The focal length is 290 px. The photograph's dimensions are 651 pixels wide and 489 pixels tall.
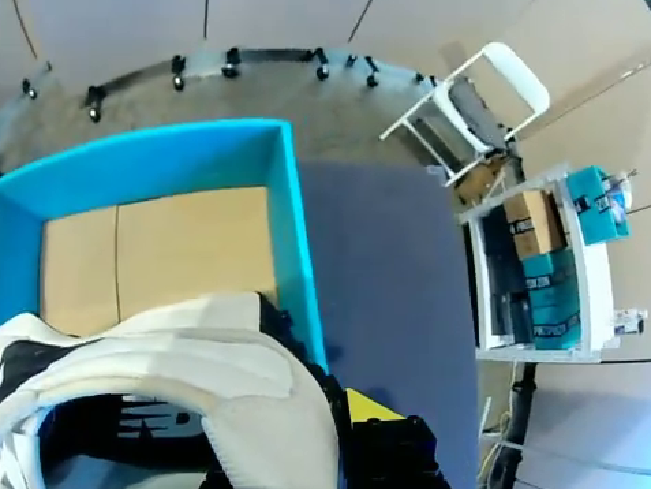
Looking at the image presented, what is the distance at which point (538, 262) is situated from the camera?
999 millimetres

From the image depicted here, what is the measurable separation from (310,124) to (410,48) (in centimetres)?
89.9

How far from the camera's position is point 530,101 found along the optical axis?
1038 mm

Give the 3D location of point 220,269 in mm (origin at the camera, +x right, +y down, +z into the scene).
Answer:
(-130, 29, 338)

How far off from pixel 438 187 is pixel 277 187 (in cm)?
32.3

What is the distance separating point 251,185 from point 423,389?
387 mm

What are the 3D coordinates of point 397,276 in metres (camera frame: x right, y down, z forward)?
(0.108, 0.046, 0.417)

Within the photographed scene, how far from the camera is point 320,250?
0.394m

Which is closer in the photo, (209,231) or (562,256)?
(209,231)

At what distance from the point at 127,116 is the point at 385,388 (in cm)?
162.7

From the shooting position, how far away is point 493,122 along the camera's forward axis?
1138 mm

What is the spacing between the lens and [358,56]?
1.570 meters

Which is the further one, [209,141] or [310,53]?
[310,53]

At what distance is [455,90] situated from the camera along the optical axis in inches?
45.91

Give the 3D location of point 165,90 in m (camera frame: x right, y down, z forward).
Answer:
(-0.850, -0.869, 1.229)

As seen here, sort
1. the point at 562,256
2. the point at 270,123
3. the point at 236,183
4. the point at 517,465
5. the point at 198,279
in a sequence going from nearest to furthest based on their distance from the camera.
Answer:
the point at 270,123, the point at 198,279, the point at 236,183, the point at 562,256, the point at 517,465

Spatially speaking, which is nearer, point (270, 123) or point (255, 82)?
point (270, 123)

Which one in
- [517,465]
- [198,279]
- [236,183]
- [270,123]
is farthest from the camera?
[517,465]

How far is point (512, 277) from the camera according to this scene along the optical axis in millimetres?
1161

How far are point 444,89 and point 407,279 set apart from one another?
1.231m

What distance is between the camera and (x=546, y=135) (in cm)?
156.6

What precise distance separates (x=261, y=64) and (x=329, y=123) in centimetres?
57.3

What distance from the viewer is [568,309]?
0.936m
